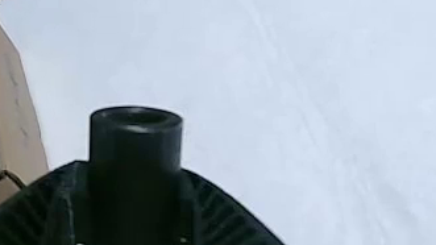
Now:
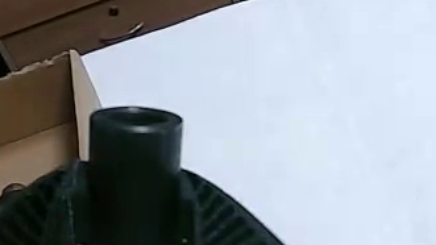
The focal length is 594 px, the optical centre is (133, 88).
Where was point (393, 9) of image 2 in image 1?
out of view
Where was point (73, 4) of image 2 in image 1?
out of view
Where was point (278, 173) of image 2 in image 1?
[198, 92]
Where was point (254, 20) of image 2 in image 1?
out of view
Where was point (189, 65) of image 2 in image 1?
out of view
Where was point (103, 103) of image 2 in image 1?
[20, 48]
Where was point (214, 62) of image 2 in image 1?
out of view
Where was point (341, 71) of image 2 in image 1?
out of view
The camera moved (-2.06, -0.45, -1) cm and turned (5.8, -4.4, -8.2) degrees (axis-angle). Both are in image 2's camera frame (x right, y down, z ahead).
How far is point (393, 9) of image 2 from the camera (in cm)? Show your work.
In image 1: out of view, so can't triangulate
Depth by eye ~ 35.4 cm
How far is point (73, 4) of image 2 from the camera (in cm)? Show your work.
In image 1: out of view, so can't triangulate
Depth by eye ~ 101.9 cm
